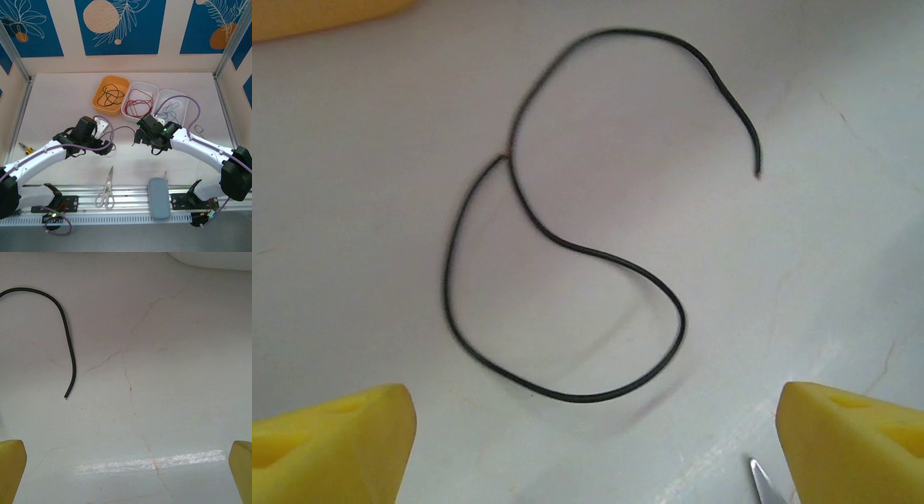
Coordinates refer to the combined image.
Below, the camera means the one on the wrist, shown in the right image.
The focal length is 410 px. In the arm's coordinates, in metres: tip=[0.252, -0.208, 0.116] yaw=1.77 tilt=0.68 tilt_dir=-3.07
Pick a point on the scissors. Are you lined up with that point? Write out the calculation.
Scissors: pixel (758, 478)
Going straight down, the gripper lands at: (574, 375)
Offset right in the picture ≈ 0.085 m
Offset up in the picture ≈ -0.048 m
Picture right, in the arm's axes = (cos(yaw), sin(yaw)) = (cos(1.77), sin(1.77)) = (-0.198, 0.980)
Picture up, in the arm's axes = (-sin(yaw), cos(yaw)) = (-0.980, -0.198)
Move = offset right × picture right + offset up × picture up = 0.085 × (-0.198, 0.980) + (-0.048) × (-0.980, -0.198) = (0.030, 0.093) m
New position = tip + move = (0.252, -0.208) + (0.030, 0.093) = (0.282, -0.115) m
Distance to move = √(0.030² + 0.093²) = 0.098 m
Lined up (within 0.02 m)? 0.098 ≥ 0.02, so no
